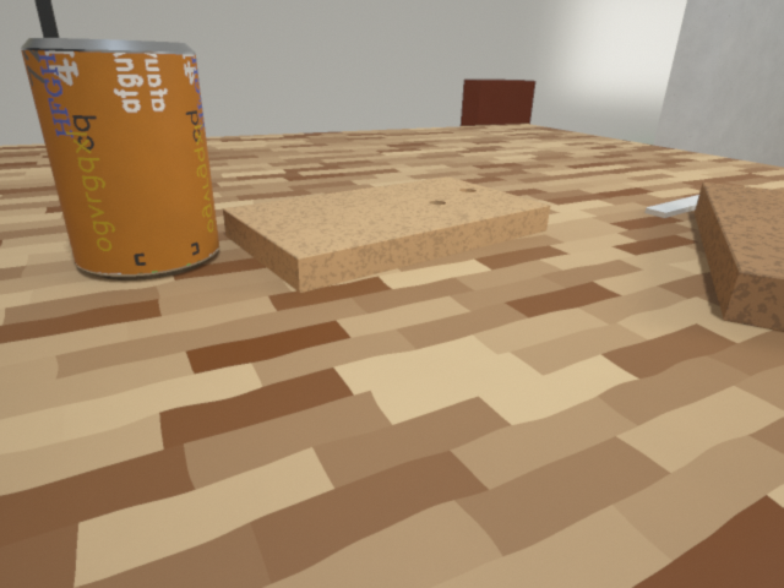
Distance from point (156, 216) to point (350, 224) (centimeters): 10.2
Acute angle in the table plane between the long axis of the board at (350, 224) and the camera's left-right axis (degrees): 36
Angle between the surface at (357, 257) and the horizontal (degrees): 90
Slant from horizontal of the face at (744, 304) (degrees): 90
